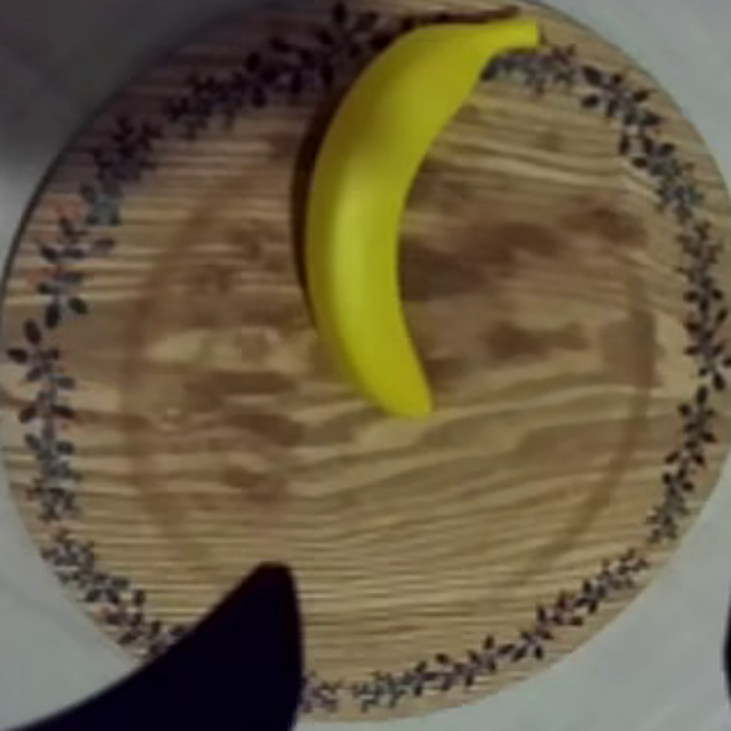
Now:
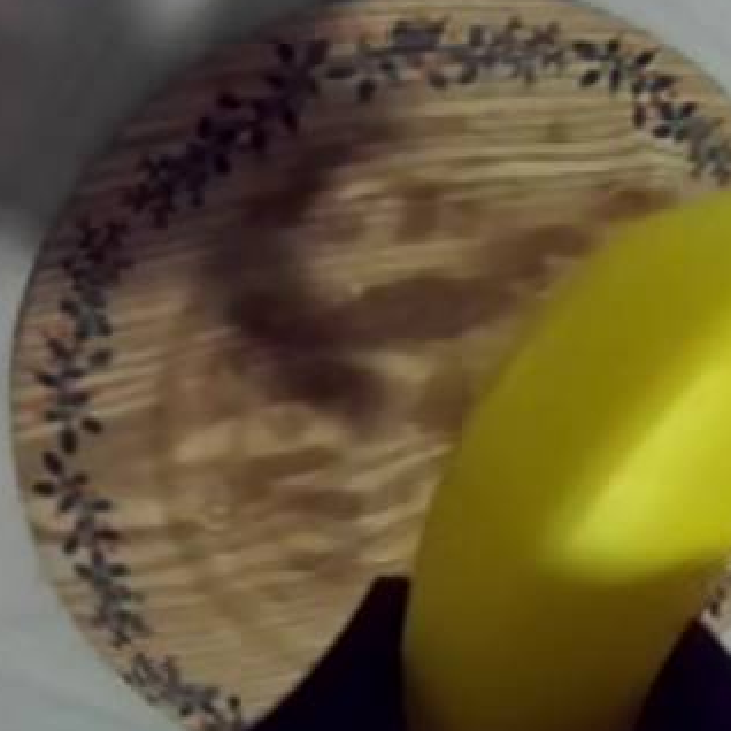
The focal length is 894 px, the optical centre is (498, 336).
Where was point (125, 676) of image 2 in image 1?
[43, 552]
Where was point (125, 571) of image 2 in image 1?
[71, 450]
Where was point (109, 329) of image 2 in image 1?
[117, 221]
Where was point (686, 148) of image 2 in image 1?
[657, 182]
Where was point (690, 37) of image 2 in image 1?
[682, 85]
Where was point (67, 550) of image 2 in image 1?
[23, 418]
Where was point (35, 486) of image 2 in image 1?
[10, 350]
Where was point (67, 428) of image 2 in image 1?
[55, 303]
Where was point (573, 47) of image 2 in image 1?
[583, 71]
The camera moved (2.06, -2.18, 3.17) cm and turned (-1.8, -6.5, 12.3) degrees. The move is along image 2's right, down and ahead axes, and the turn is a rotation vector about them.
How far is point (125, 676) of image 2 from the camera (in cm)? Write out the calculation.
In image 1: (43, 552)
Lens distortion: too large to triangulate
Estimated depth: about 30.2 cm
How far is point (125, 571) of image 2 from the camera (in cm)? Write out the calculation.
In image 1: (71, 450)
Lens distortion: too large to triangulate
Estimated depth: about 29.3 cm
